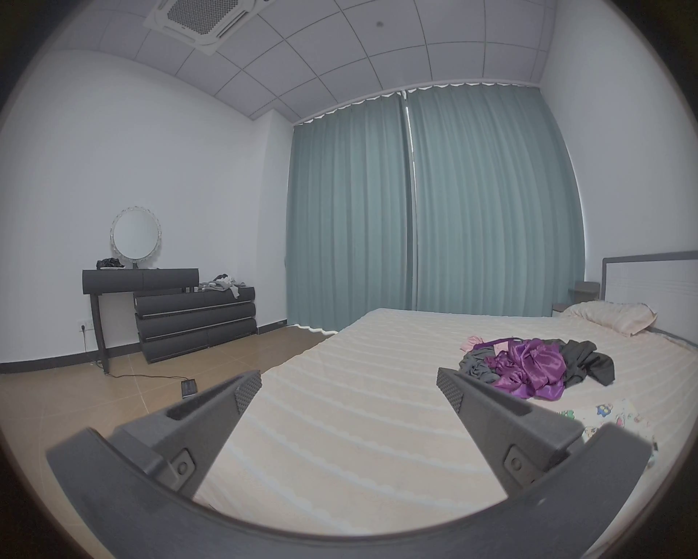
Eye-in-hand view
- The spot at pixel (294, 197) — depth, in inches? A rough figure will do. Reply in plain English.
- The spot at pixel (294, 197) sits 89 in from the camera.
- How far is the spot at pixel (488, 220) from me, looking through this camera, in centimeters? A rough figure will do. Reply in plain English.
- In camera coordinates, the spot at pixel (488, 220) has a depth of 140 cm.
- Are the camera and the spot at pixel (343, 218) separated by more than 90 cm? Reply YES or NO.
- YES
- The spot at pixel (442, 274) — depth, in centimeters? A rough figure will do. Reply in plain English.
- The spot at pixel (442, 274) is at a depth of 160 cm.
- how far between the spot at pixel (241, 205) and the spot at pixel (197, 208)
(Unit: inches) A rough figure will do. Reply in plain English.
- The segment joining the spot at pixel (241, 205) and the spot at pixel (197, 208) has a length of 21 in.
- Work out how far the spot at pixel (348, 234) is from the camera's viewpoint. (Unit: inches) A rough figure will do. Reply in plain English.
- Looking through the camera, the spot at pixel (348, 234) is about 78 in away.
